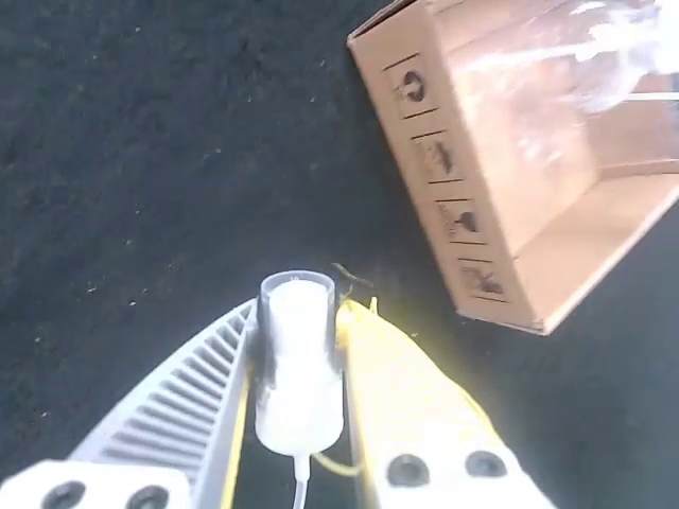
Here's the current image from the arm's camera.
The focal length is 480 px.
**Out of the spot at pixel (434, 89) and the spot at pixel (627, 161), which one is the farther away?**
I'd go with the spot at pixel (627, 161).

**The spot at pixel (676, 334) closer than 19 cm to the lens? Reply YES or NO.**
NO.

**Camera-to-spot at pixel (214, 468) range (centimetres)?**
Maybe 8.2 cm.

